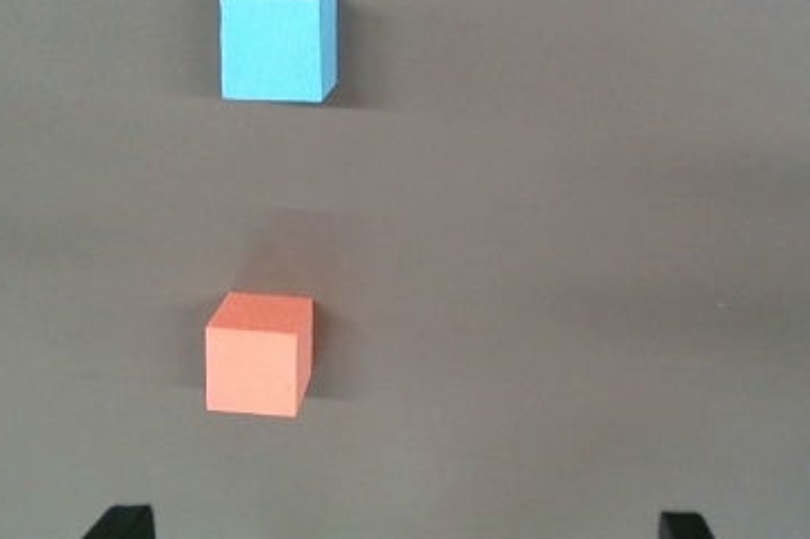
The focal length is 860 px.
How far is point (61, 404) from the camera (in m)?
0.643
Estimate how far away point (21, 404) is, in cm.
64.3
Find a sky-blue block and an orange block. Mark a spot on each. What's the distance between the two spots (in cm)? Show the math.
Sky-blue block: pixel (276, 32), depth ≈ 49.1 cm
Orange block: pixel (256, 336), depth ≈ 56.5 cm
Difference across the image ≈ 18.7 cm
Depth difference = 56.5 - 49.1 = 7.4 cm
Distance = √(difference across the image² + depth difference²) = √(18.7² + 7.4²) = 20.1 cm
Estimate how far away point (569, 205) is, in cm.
59.3
